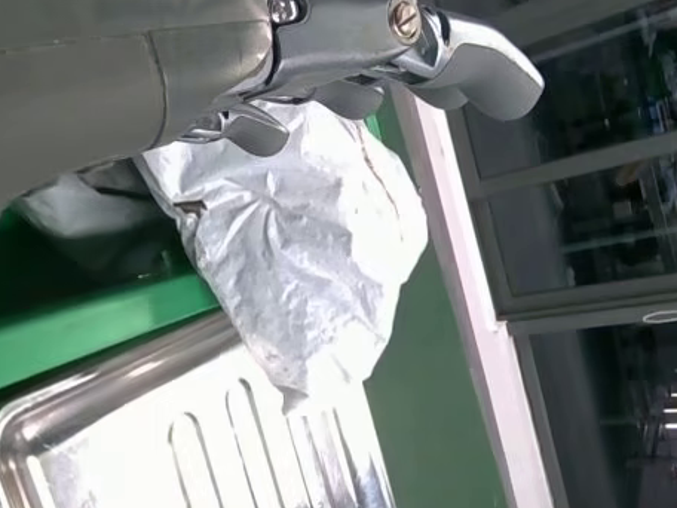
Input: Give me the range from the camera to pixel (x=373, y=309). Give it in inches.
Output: Estimated at 9.9 in.
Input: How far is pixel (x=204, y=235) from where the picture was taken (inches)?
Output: Roughly 9.5 in.
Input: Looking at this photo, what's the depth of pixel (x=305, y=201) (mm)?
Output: It's about 238 mm away.
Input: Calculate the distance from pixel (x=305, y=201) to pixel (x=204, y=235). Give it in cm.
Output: Looks like 4.0 cm.
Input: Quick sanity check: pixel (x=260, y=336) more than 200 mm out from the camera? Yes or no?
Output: yes
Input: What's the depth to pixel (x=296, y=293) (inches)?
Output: 9.4 in from the camera.
